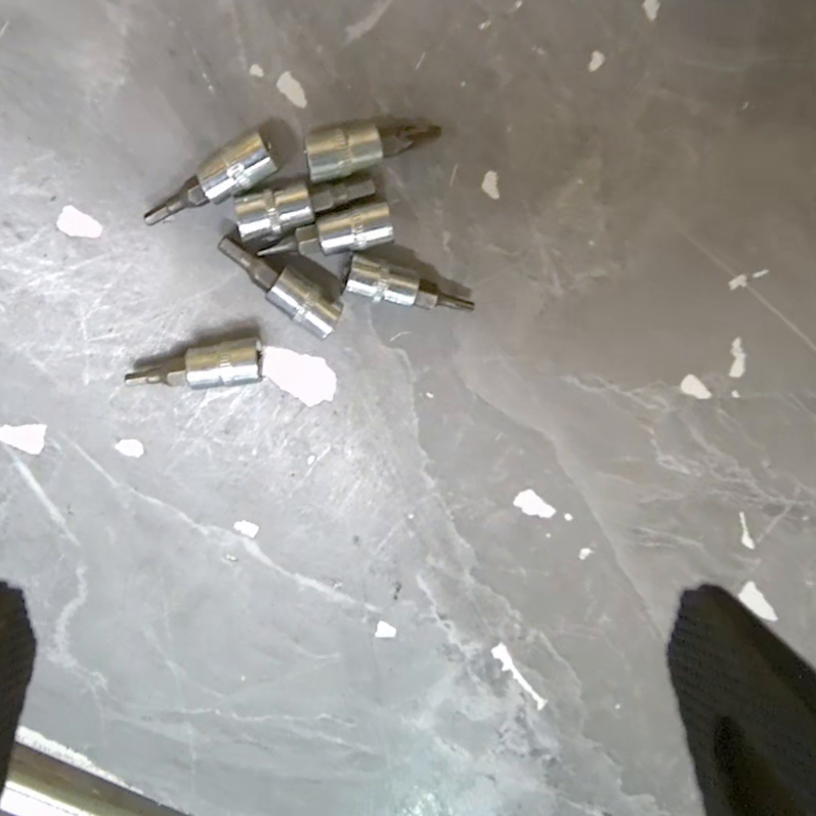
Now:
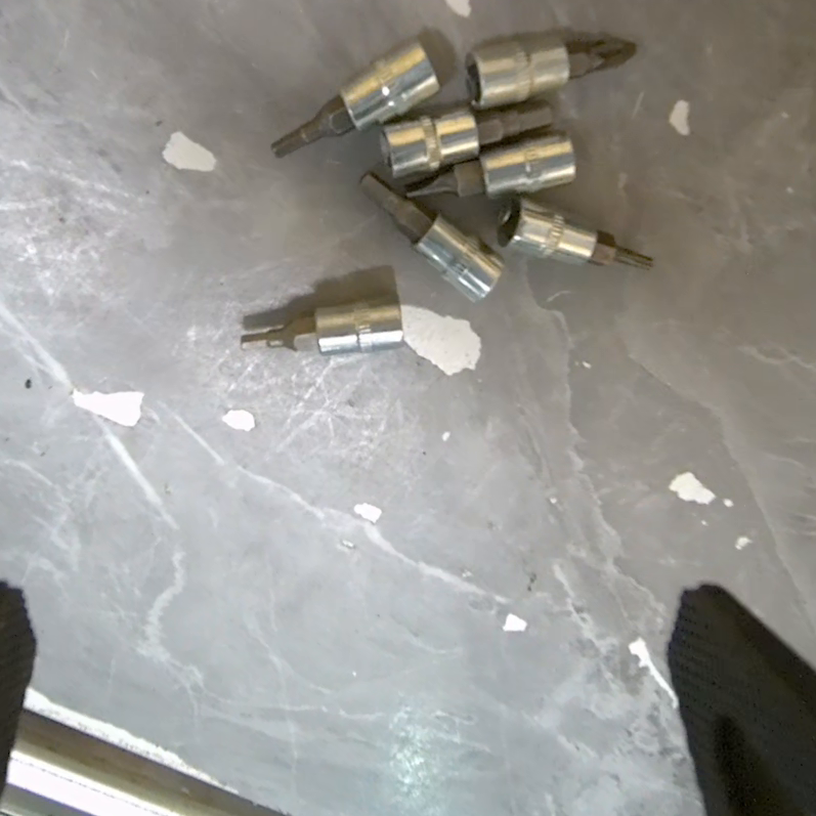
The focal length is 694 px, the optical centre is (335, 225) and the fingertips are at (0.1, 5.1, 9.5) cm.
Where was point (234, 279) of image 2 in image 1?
[121, 327]
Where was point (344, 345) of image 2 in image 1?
[209, 380]
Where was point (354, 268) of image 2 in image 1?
[224, 316]
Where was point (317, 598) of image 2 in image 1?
[206, 607]
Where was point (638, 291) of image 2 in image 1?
[468, 330]
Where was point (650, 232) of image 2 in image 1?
[474, 281]
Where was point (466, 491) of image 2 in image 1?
[332, 509]
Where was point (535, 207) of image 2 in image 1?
[365, 261]
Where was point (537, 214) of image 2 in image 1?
[366, 267]
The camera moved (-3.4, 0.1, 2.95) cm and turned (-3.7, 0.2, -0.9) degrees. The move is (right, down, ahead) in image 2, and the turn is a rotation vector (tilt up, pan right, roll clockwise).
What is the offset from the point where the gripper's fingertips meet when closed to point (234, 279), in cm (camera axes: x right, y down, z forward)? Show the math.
Same point in image 1: (121, 327)
Lens distortion: small
Corrected for the turn = (121, 327) rotated by (3.7, -0.2, 0.9) degrees = (119, 278)
Disparity in x = 119 - 234 = -115 px
Pixels from centre = 119 - 335 = -216 px
Depth = (focal length · move right - pixels from centre · move ahead) / disparity = (694 · (-3.4) - (-216) · 2.95) / (-115) = (-2359.6 - (-637.2)) / (-115) = -1722.4 / (-115) = 15.0 cm
Right of the camera = (x - centre x) · depth / focal length = (234 - 335) · 15.0 / 694 = -2.2 cm
Down from the camera = (y - centre y) · depth / focal length = (279 - 225) · 15.0 / 694 = 1.2 cm
Offset = (right, down, depth) - fingertips = (-2.2, 1.2, 15.0) - (0.1, 5.1, 9.5) = (-2.3, -3.9, 5.5) cm
Between the fingers? no
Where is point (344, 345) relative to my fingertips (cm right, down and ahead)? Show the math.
Same point in image 1: (209, 380)
Lens distortion: small
Corrected for the turn = (209, 380) rotated by (3.7, -0.2, 0.9) degrees = (206, 332)
Disparity in x = 206 - 344 = -138 px
Pixels from centre = 206 - 335 = -129 px
Depth = (focal length · move right - pixels from centre · move ahead) / disparity = (694 · (-3.4) - (-129) · 2.95) / (-138) = (-2359.6 - (-380.55)) / (-138) = -1979.05 / (-138) = 14.3 cm
Right of the camera ≈ 0.2 cm
Down from the camera ≈ 2.3 cm
Offset = (right, down, depth) - fingertips = (0.2, 2.3, 14.3) - (0.1, 5.1, 9.5) = (0.1, -2.8, 4.8) cm
Between the fingers? no
